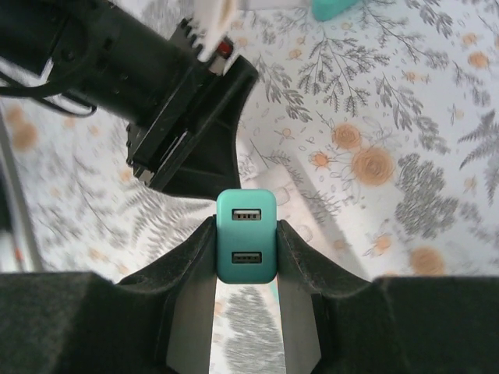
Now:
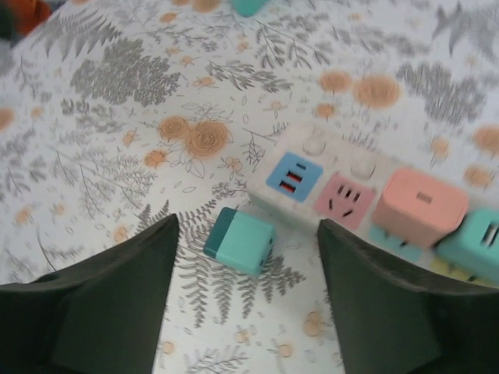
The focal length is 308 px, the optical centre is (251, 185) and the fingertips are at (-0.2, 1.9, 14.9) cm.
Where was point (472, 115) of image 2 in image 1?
[429, 232]
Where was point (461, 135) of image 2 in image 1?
[407, 243]
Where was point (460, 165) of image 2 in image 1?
[385, 267]
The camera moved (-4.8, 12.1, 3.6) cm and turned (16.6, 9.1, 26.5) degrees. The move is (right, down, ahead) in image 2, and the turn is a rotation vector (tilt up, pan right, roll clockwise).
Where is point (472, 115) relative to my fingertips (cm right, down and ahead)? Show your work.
Match in image 1: (429, 232)
Lens distortion: small
Without the rotation = (429, 232) rotated by (-16.6, -9.1, -26.5) degrees = (399, 245)
Disparity in y = 245 - 115 = 130 px
Pixels from centre = 245 - 185 = 60 px
Depth = (focal length · move down - pixels from centre · move ahead) / disparity = (308 · 12.1 - 60 · 3.6) / 130 = (3726.8 - 216) / 130 = 3510.8 / 130 = 27.0 cm
Right of the camera ≈ 19.7 cm
Down from the camera ≈ -6.2 cm
From the fingertips = (right, down, depth) - fingertips = (19.7, -6.2, 27.0) - (-0.2, 1.9, 14.9) = (19.9, -8.1, 12.1) cm
Would the fingertips close on that exact spot? no
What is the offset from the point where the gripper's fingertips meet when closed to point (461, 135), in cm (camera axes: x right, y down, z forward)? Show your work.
Match in image 1: (407, 243)
Lens distortion: small
Without the rotation = (407, 243) rotated by (-16.6, -9.1, -26.5) degrees = (388, 264)
Disparity in y = 264 - 135 = 129 px
Pixels from centre = 264 - 185 = 79 px
Depth = (focal length · move down - pixels from centre · move ahead) / disparity = (308 · 12.1 - 79 · 3.6) / 129 = (3726.8 - 284.4) / 129 = 3442.4 / 129 = 26.7 cm
Right of the camera ≈ 18.5 cm
Down from the camera ≈ -4.5 cm
From the fingertips = (right, down, depth) - fingertips = (18.5, -4.5, 26.7) - (-0.2, 1.9, 14.9) = (18.7, -6.4, 11.8) cm
Would the fingertips close on that exact spot? no
